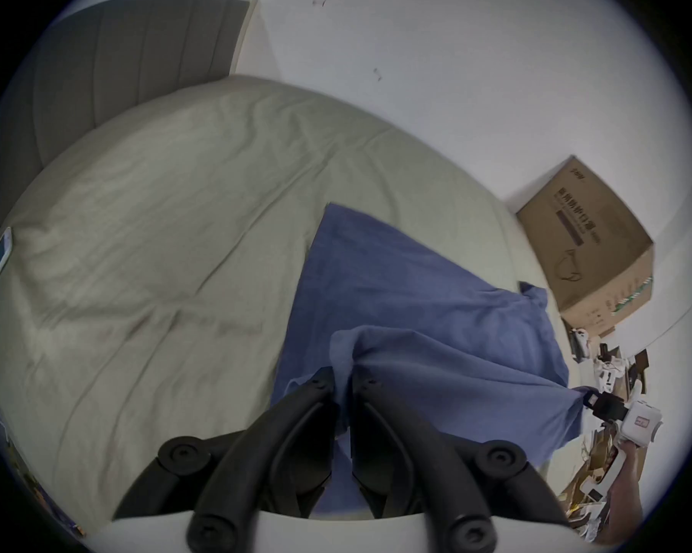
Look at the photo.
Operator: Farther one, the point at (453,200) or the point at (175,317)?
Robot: point at (453,200)
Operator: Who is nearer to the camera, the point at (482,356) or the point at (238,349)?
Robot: point at (238,349)
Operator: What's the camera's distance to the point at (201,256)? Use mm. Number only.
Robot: 169
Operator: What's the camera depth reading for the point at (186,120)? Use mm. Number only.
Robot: 270
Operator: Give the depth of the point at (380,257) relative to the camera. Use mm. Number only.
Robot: 253
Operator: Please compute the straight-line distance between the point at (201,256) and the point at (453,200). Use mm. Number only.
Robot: 534
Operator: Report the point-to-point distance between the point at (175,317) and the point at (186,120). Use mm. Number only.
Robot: 399
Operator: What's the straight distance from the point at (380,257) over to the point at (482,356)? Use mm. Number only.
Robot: 187
